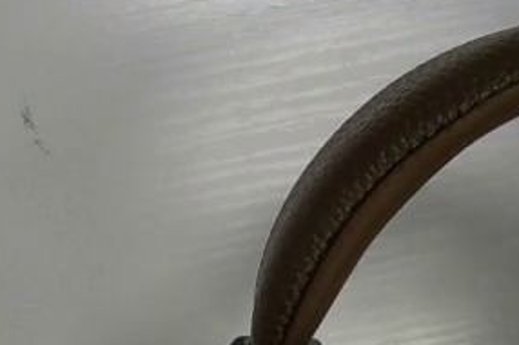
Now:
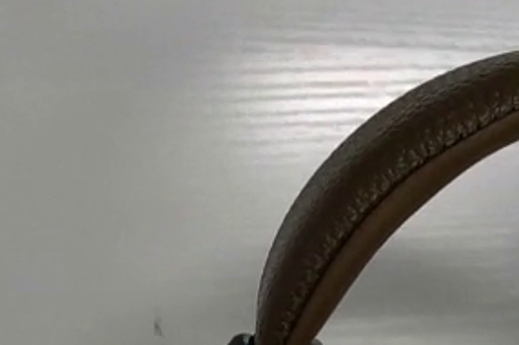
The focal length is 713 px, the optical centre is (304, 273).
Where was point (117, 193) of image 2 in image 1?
out of view
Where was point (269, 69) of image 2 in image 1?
out of view
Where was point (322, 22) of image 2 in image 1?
out of view
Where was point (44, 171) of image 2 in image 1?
out of view
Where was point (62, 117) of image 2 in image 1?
out of view
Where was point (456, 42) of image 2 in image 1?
out of view
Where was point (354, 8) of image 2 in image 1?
out of view
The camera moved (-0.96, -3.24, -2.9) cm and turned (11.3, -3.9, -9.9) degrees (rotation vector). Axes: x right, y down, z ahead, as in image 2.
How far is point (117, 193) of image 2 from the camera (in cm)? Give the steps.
Match in image 1: out of view, so can't triangulate
Depth ≈ 23.3 cm
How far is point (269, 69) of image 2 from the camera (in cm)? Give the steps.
Match in image 1: out of view, so can't triangulate
Depth ≈ 24.0 cm
